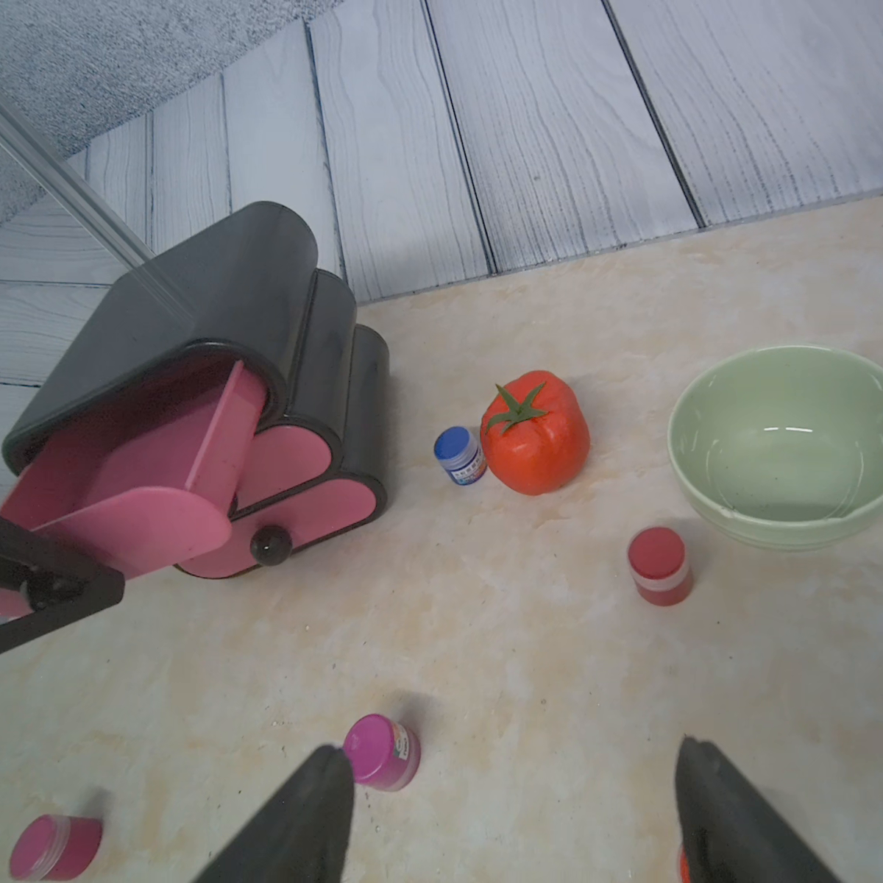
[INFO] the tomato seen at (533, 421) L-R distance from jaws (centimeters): right by 0.8
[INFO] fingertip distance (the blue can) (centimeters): 29.4
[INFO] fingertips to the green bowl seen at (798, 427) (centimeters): 26.8
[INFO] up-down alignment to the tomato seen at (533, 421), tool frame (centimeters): down by 3.0
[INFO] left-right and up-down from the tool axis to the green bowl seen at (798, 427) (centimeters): right by 16.5; down by 2.3
